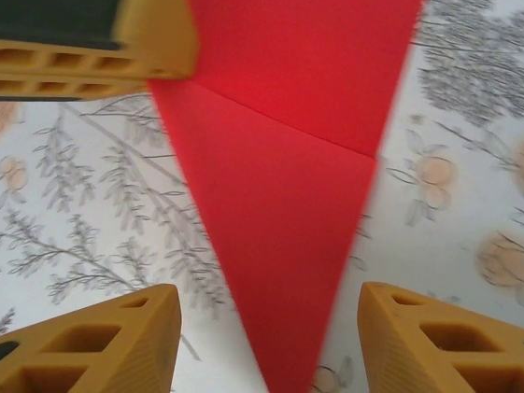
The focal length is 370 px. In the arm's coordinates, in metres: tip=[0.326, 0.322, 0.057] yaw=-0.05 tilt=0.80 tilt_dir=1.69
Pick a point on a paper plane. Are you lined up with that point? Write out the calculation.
Paper plane: at (285, 216)
Where the gripper would land if lowered straight down: (287, 299)
Offset right in the image: about 0.000 m
Offset up in the image: about 0.029 m
Image right, in the arm's axes = (cos(yaw), sin(yaw)) = (cos(-0.05), sin(-0.05)) = (0.999, -0.050)
Image up, in the arm's axes = (-sin(yaw), cos(yaw)) = (0.050, 0.999)
Move = offset right * image right + offset up * image up = 0.000 * (0.999, -0.050) + 0.029 * (0.050, 0.999) = (0.001, 0.029) m
Target = tip + move = (0.326, 0.322) + (0.001, 0.029) = (0.327, 0.351) m
Length of the move = sqrt(0.001^2 + 0.029^2) = 0.029 m
Lined up (within 0.02 m)? 0.029 >= 0.02, so no
